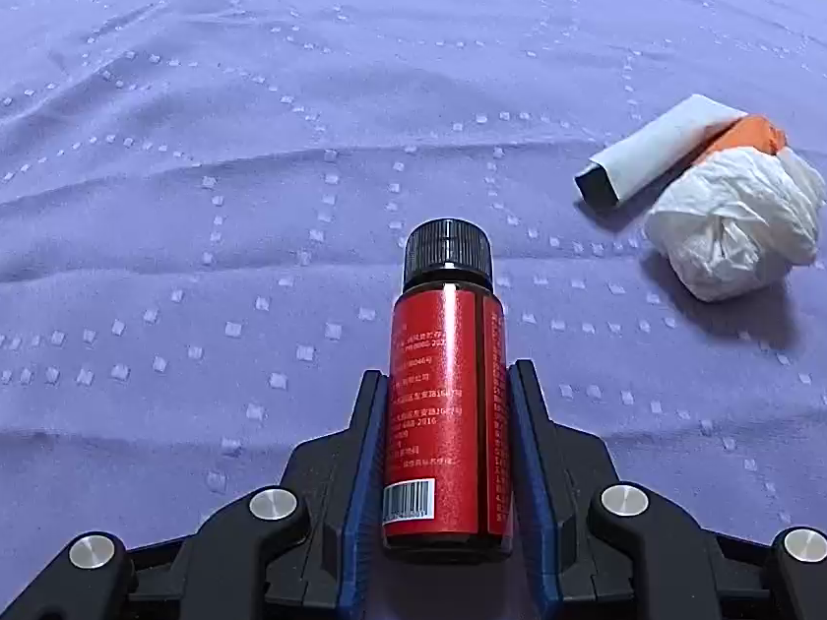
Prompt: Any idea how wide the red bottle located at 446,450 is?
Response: Around 2.1 centimeters

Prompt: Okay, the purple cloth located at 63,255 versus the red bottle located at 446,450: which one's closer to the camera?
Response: The red bottle

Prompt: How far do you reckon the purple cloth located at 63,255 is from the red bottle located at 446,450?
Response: Around 12.6 centimeters

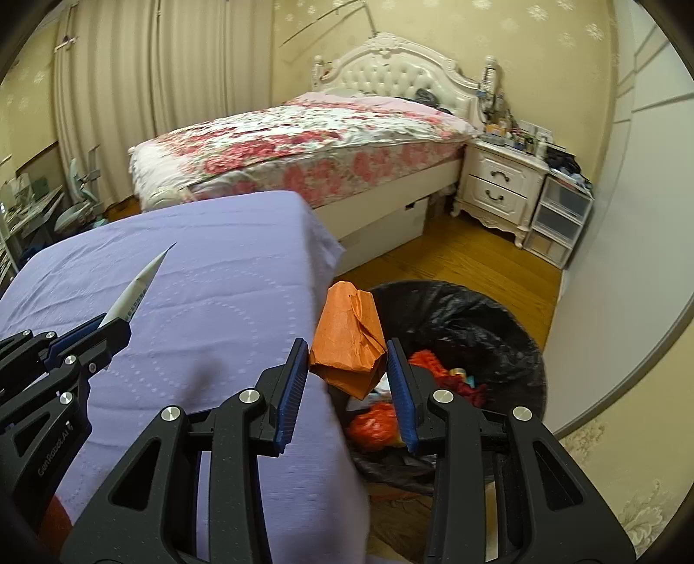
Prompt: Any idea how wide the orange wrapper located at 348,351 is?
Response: Around 3.3 centimeters

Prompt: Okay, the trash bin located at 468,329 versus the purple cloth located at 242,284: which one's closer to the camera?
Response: The purple cloth

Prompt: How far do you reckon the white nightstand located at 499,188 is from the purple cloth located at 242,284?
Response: Around 161.2 centimeters

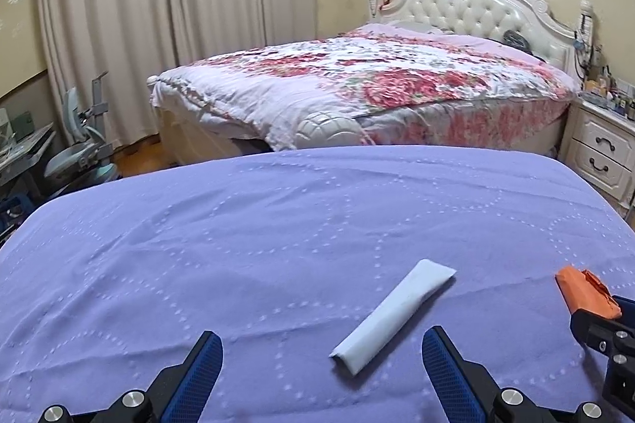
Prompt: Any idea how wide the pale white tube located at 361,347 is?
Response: Around 1.6 centimeters

